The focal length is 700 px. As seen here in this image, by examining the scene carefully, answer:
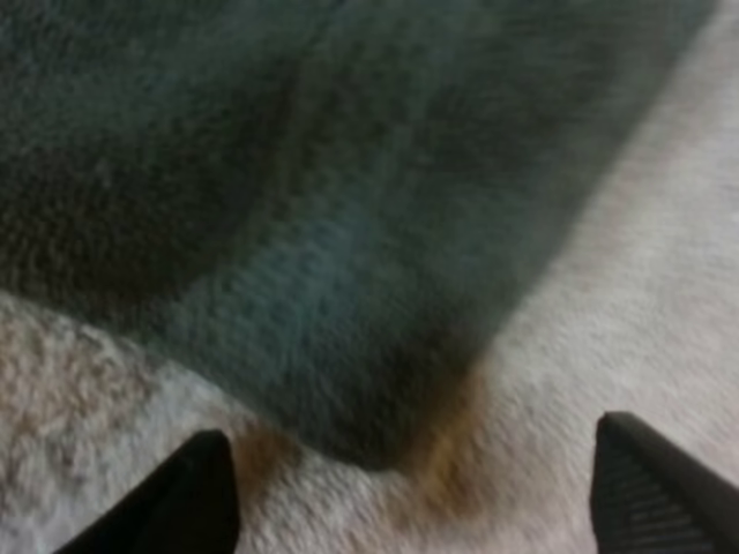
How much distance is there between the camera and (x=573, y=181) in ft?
0.572

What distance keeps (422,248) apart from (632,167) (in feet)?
0.195

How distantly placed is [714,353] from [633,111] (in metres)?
0.066

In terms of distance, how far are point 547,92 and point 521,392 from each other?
2.89 inches

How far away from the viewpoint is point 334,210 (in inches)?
6.29

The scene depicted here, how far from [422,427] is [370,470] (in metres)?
0.016

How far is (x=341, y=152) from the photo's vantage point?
6.29 inches

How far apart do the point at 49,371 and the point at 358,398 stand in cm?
6.7

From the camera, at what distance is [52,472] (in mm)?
151

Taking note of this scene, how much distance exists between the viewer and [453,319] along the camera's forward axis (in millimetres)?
168

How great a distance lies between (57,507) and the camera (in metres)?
0.152

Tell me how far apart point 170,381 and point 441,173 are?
0.078 metres

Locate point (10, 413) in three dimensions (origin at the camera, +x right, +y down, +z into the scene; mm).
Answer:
(-79, 26, 149)

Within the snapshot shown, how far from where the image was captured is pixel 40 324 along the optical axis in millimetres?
150

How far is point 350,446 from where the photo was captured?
0.537ft

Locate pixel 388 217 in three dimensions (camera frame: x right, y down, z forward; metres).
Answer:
(0.001, -0.017, 0.163)

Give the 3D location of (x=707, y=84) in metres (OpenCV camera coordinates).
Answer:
(0.084, -0.053, 0.184)

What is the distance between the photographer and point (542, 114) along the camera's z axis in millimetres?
171
